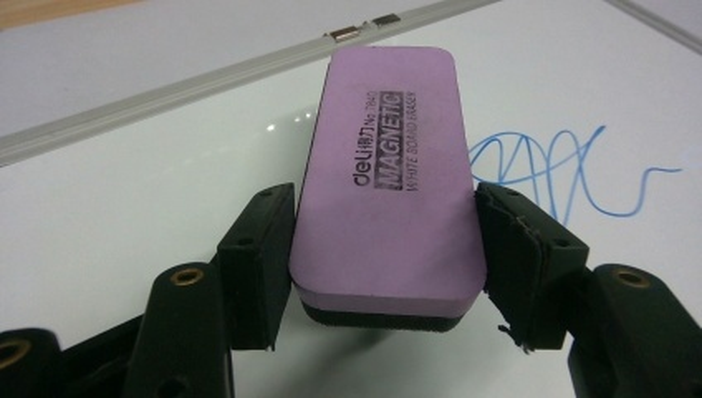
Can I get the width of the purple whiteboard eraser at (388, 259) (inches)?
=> About 1.8 in.
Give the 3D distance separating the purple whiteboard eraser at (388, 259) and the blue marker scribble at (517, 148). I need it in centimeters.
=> Just about 14.0 cm.
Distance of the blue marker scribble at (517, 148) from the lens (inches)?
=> The depth is 7.6 in.
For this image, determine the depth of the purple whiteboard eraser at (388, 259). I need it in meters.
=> The purple whiteboard eraser at (388, 259) sits about 0.086 m away.
